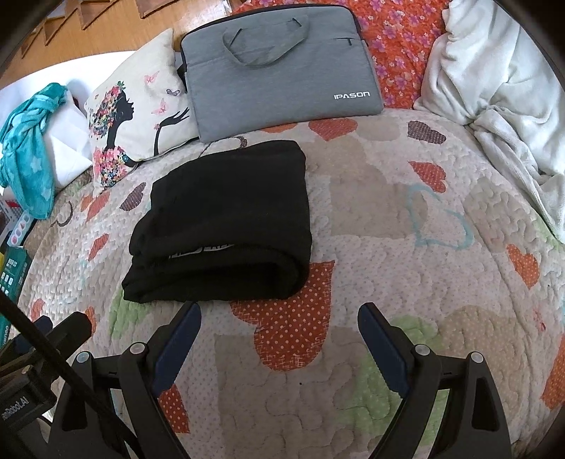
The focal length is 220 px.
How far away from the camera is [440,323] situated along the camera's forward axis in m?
0.122

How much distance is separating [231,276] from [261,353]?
6.1cm

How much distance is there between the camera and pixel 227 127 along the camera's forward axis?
1.237 feet

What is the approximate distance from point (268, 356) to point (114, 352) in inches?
6.82

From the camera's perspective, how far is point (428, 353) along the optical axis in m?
0.061

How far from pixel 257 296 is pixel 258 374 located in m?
0.059

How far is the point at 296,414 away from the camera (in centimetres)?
10.8

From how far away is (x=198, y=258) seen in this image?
15.3 centimetres

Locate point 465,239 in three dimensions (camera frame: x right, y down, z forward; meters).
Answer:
(0.191, -0.004, 0.162)

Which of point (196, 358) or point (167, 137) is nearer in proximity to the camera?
point (196, 358)

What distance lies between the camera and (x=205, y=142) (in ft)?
1.305

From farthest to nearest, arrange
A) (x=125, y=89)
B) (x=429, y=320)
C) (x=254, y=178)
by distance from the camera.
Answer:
1. (x=125, y=89)
2. (x=254, y=178)
3. (x=429, y=320)

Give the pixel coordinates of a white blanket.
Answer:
(494,81)

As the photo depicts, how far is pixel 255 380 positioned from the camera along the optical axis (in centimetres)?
12.8

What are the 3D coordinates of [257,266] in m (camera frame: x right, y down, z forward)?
(-0.015, 0.016, 0.150)

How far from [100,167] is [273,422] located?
62.1cm

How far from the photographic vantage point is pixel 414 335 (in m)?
0.124

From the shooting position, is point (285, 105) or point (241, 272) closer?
point (241, 272)
